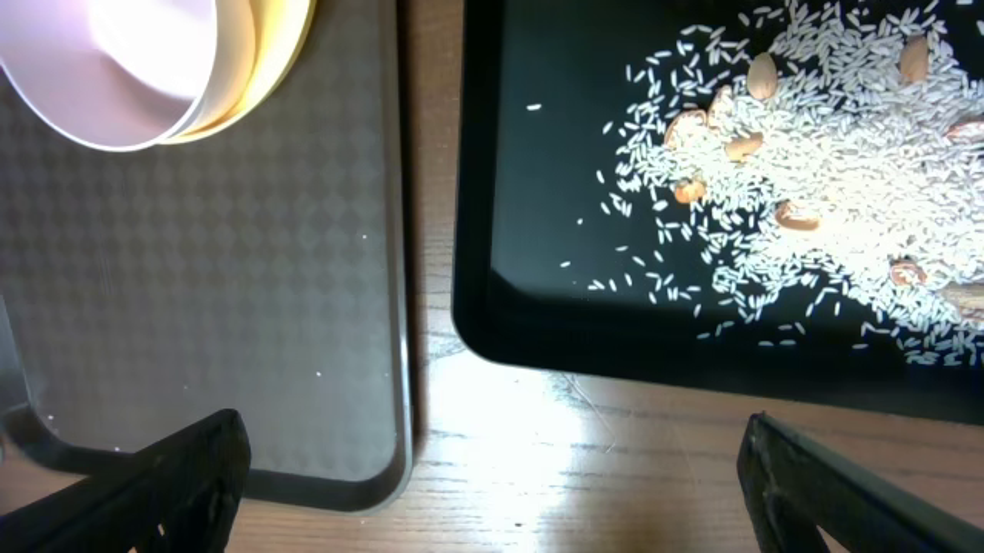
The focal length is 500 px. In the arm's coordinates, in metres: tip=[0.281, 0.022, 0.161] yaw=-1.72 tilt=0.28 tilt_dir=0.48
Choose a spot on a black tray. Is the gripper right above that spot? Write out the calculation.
Black tray: at (523, 231)
Where the gripper would land: (543, 276)
Offset right in the image ≈ -0.011 m
Offset up in the image ≈ 0.024 m
Image right, in the arm's axes = (cos(yaw), sin(yaw)) = (cos(-1.72), sin(-1.72)) = (-0.149, -0.989)
Image up, in the arm's axes = (-sin(yaw), cos(yaw)) = (0.989, -0.149)
Move = offset right × image right + offset up × image up = -0.011 × (-0.149, -0.989) + 0.024 × (0.989, -0.149) = (0.025, 0.007) m
Target = tip + move = (0.281, 0.022) + (0.025, 0.007) = (0.306, 0.029) m
Distance to move = √(0.025² + 0.007²) = 0.026 m
Lined up (within 0.02 m)? 0.026 ≥ 0.02, so no
